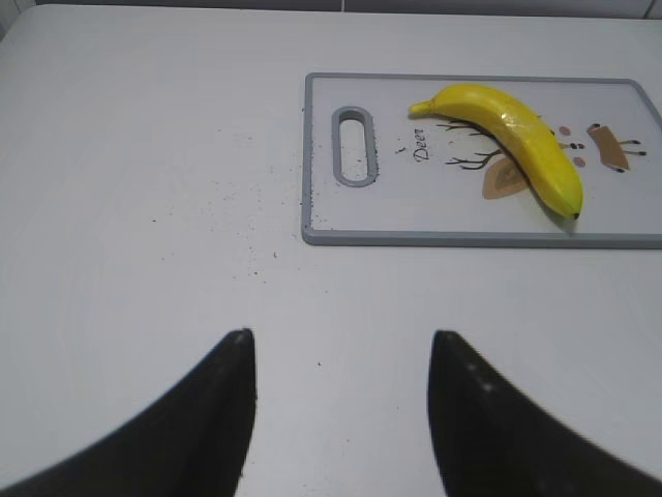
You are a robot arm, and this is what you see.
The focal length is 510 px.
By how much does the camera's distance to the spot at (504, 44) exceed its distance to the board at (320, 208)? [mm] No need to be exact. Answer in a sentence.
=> My estimate is 173mm.
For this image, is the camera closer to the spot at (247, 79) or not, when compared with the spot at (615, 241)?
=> No.
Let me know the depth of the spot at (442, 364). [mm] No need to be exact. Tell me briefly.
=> Close to 107mm.
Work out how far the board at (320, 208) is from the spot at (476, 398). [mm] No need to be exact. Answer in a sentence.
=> I get 347mm.
